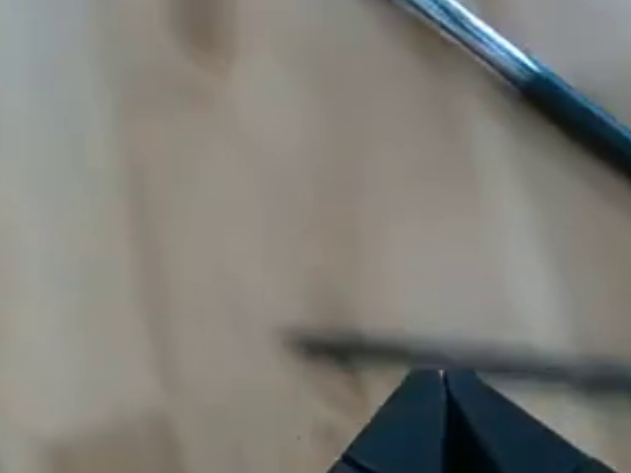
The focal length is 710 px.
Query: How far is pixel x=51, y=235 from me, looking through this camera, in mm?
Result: Roughly 197 mm
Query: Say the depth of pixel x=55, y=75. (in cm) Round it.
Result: Roughly 21 cm
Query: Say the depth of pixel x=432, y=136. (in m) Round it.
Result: Roughly 0.16 m
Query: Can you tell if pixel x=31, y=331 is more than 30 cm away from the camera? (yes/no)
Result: No
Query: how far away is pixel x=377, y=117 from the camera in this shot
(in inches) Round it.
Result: Roughly 7 in
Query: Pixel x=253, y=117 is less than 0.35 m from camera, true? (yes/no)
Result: Yes
